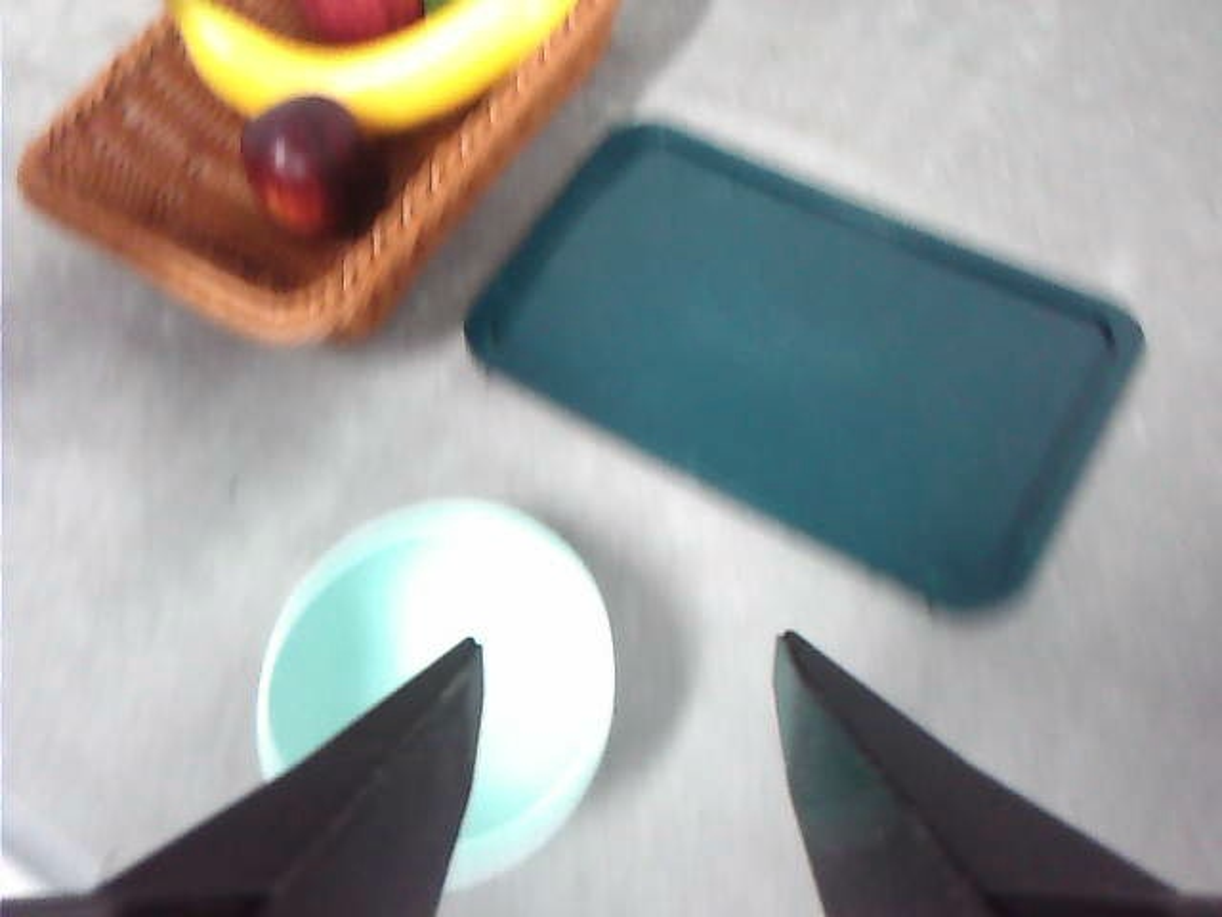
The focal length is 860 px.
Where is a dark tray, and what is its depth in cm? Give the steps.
Location: (802, 354)
Opposite edges: (546, 210), (1077, 481)
Apparent span = √((1077 - 546)² + (481 - 210)²) = 596 px
Physical span ≈ 26.5 cm
Distance from the camera = focal length × physical span / apparent span = 860 × 26.5 / 596 = 38.2 cm
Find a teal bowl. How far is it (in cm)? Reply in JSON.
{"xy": [508, 660], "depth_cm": 34.3}
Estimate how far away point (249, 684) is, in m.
0.348
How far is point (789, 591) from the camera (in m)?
0.344
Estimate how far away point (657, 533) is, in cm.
35.7
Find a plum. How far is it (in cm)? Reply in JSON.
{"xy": [308, 165], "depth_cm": 37.4}
